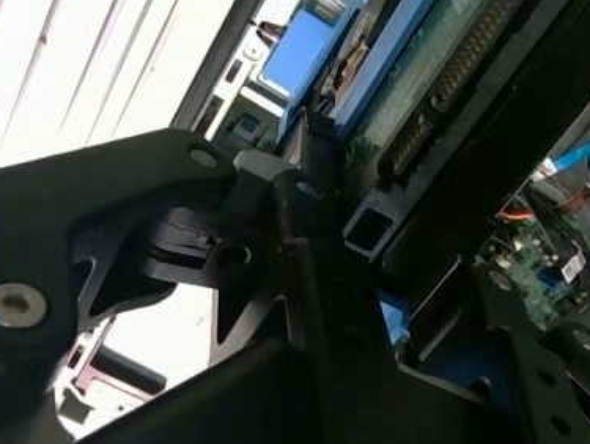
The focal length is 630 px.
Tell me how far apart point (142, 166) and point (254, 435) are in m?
0.048

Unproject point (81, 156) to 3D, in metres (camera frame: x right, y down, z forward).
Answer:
(-0.032, -0.010, 0.096)

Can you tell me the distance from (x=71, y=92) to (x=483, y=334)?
47.4 cm

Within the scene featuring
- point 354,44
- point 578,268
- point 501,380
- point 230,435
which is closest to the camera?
point 230,435

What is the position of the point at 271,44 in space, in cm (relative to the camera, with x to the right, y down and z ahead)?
(-1.1, -8.3, 29.4)

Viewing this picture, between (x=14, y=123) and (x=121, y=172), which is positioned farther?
(x=14, y=123)

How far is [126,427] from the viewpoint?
0.065m

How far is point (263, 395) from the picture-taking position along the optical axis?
0.249 ft

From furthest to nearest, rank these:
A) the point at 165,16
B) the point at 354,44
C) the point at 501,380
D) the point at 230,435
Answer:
1. the point at 165,16
2. the point at 354,44
3. the point at 501,380
4. the point at 230,435

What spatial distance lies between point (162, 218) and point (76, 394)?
376 millimetres

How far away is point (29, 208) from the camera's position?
0.082 metres

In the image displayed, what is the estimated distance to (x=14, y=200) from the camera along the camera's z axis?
0.271ft

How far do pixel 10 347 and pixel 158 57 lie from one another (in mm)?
452

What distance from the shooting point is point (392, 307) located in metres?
0.128

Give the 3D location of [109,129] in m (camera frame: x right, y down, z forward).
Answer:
(-0.154, -0.077, 0.526)

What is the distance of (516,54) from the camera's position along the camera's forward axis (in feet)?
0.343

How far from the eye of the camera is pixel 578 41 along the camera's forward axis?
3.97 inches

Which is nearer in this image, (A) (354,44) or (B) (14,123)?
(A) (354,44)

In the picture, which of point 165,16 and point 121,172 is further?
point 165,16

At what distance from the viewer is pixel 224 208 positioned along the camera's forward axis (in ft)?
0.366

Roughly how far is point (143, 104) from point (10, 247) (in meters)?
0.454

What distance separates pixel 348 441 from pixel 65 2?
1.584ft

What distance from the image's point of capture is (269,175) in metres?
0.121
